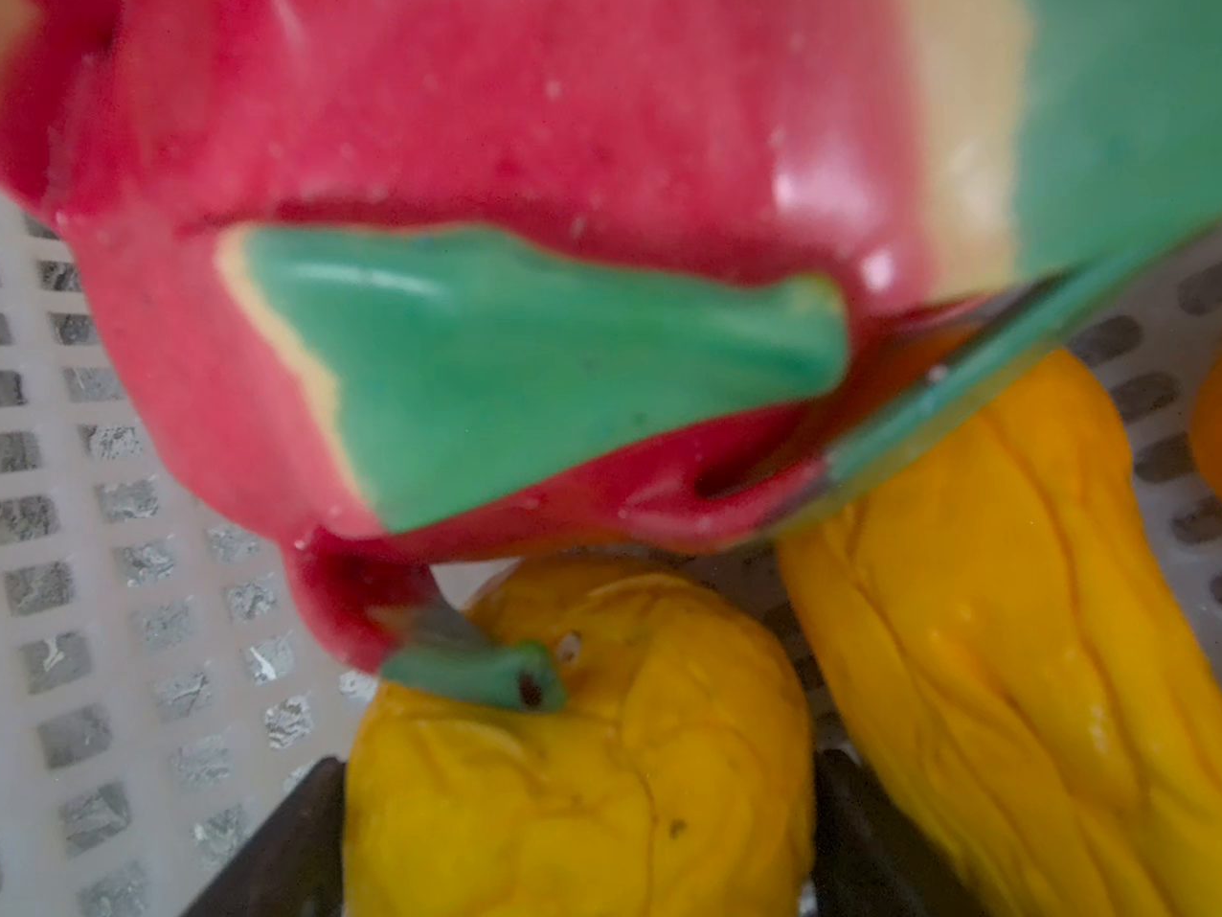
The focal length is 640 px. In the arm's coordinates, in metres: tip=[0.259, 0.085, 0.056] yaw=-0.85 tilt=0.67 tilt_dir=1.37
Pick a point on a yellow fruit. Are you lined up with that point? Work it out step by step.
Yellow fruit: pixel (573, 806)
Where the gripper would land if lowered vertically: (566, 790)
Offset right in the picture ≈ 0.012 m
Offset up in the picture ≈ 0.011 m, ignoring height (the point only appears below the landing spot because of the viewpoint)
Picture right, in the arm's axes = (cos(yaw), sin(yaw)) = (cos(-0.85), sin(-0.85)) = (0.660, -0.751)
Picture up, in the arm's axes = (-sin(yaw), cos(yaw)) = (0.751, 0.660)
Move = offset right · picture right + offset up · picture up = 0.012 · (0.660, -0.751) + 0.011 · (0.751, 0.660) = (0.016, -0.002) m
Target = tip + move = (0.259, 0.085) + (0.016, -0.002) = (0.275, 0.083) m
Distance to move = √(0.016² + (-0.002)²) = 0.016 m
Lined up (within 0.02 m)? 0.016 < 0.02, so yes
